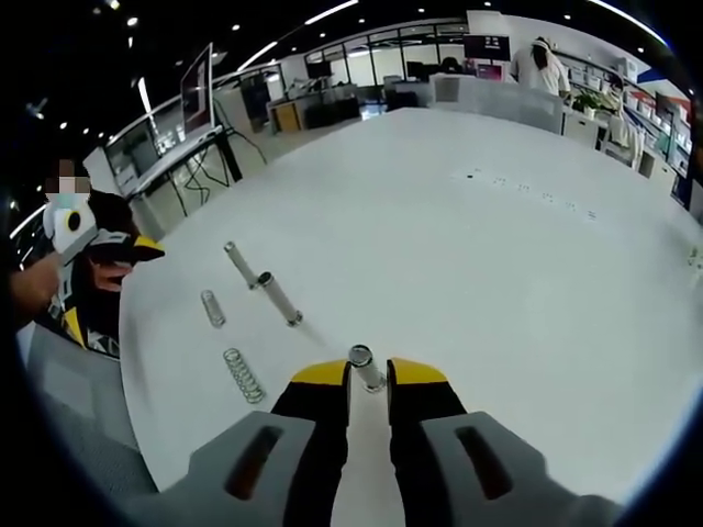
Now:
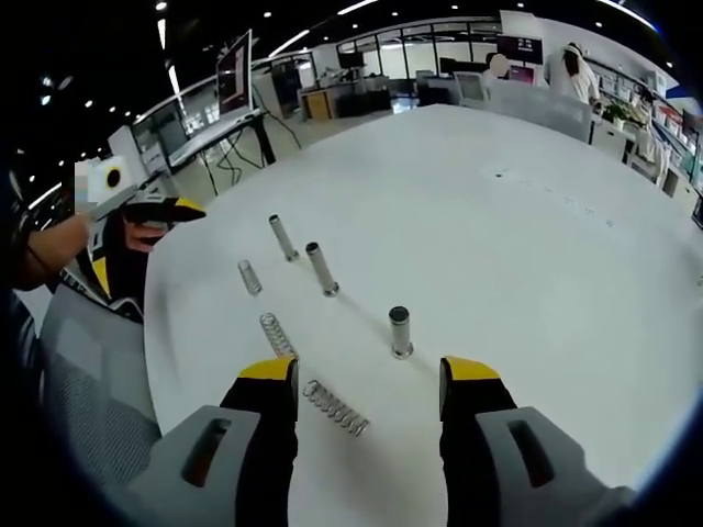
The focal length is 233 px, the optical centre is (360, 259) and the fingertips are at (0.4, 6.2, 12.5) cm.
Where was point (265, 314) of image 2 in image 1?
[229, 350]
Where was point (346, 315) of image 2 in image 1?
[311, 347]
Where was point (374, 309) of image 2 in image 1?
[340, 338]
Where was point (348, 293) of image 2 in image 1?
[311, 322]
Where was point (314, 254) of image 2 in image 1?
[269, 284]
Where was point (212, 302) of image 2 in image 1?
[178, 337]
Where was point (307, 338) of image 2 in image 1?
[272, 373]
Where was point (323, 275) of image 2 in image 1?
[283, 305]
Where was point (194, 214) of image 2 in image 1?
[154, 253]
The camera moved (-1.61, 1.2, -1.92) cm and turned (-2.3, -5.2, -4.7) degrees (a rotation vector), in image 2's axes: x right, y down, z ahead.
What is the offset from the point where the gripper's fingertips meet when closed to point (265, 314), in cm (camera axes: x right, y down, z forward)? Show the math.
Same point in image 1: (229, 350)
Lens distortion: too large to triangulate
Depth by eye ≈ 21.5 cm
Right of the camera ≈ -9.5 cm
Down from the camera ≈ 5.5 cm
From the fingertips = (right, down, depth) − fingertips = (-9.5, 5.5, 21.5) − (0.4, 6.2, 12.5) = (-9.9, -0.7, 9.0) cm
Between the fingers? no
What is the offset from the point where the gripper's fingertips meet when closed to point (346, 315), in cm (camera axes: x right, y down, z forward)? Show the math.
Same point in image 1: (311, 347)
Lens distortion: too large to triangulate
Depth by eye ≈ 20.1 cm
Right of the camera = (x − centre x) × depth ÷ focal length = (346 − 360) × 20.1 ÷ 233 = -1.2 cm
Down from the camera = (y − centre y) × depth ÷ focal length = (315 − 259) × 20.1 ÷ 233 = 4.8 cm
From the fingertips = (right, down, depth) − fingertips = (-1.2, 4.8, 20.1) − (0.4, 6.2, 12.5) = (-1.6, -1.4, 7.6) cm
Between the fingers? no
